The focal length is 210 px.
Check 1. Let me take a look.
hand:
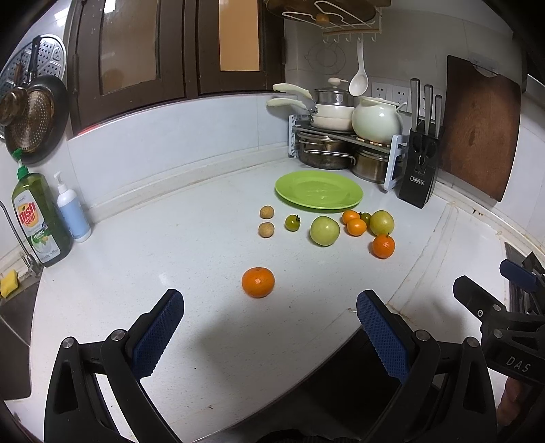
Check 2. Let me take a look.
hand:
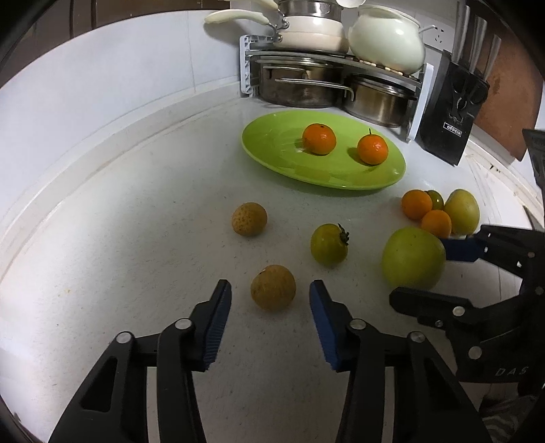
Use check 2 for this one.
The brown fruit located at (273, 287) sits 11.9 centimeters from the camera.
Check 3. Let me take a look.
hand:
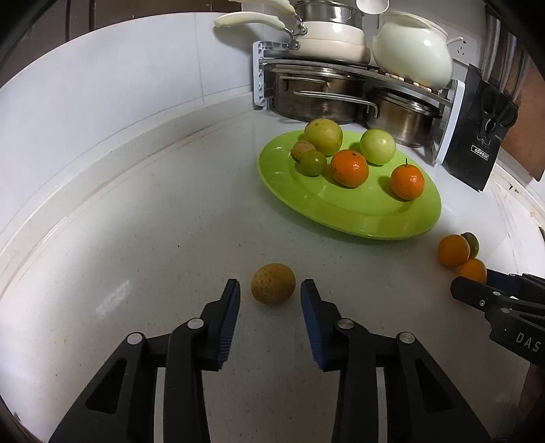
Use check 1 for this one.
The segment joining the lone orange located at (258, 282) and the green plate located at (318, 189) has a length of 35.1 centimeters.
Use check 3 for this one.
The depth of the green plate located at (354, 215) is 17.1 centimeters.
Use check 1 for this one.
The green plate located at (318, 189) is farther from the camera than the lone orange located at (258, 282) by 27.1 centimeters.
